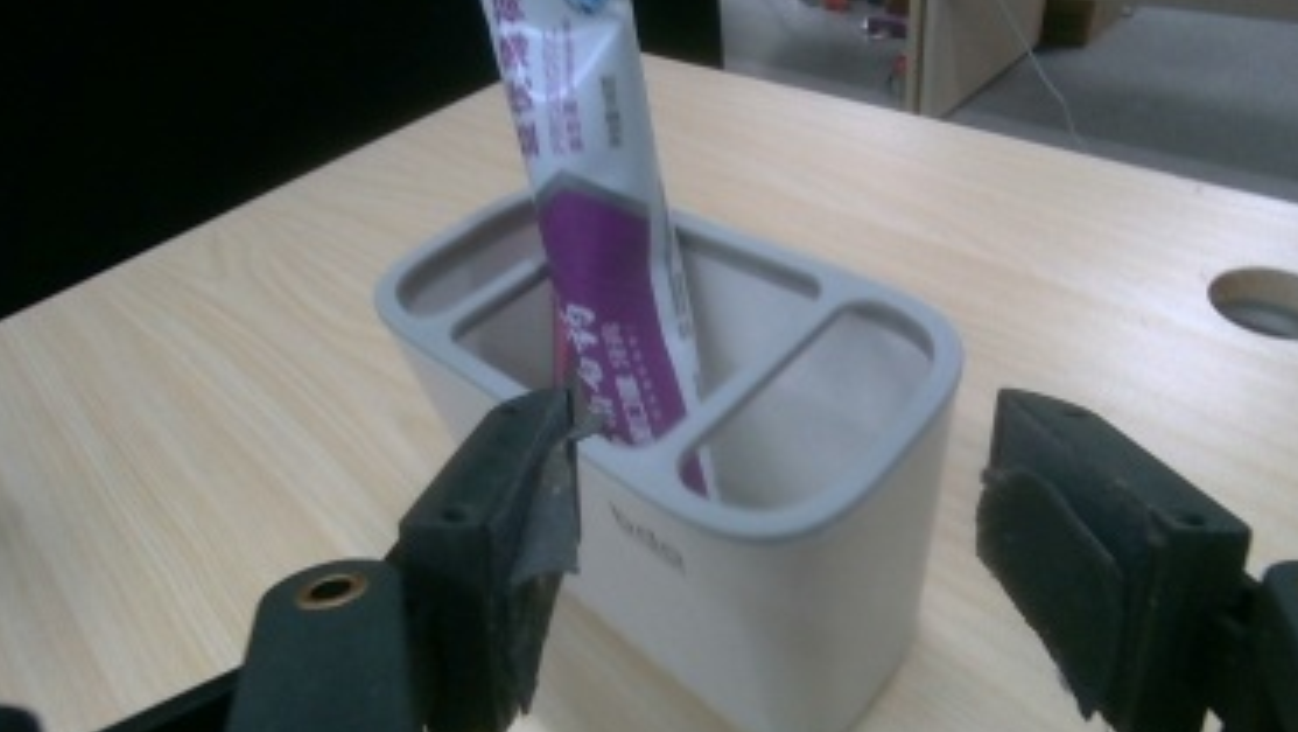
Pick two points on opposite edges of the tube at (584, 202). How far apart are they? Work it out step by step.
True size ≈ 3.2 cm
Edges: (535, 213), (662, 186)
Size in the image = √((662 - 535)² + (213 - 186)²) = 130 px
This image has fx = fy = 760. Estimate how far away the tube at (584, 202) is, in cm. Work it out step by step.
Depth = focal length · true size / size in the image = 760 · 3.2 / 130 = 18.7 cm
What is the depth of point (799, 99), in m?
0.52
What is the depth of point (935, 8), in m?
1.67
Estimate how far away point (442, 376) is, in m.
0.19
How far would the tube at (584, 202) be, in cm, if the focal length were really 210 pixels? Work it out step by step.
Depth = focal length · true size / size in the image = 210 · 3.2 / 130 = 5.2 cm
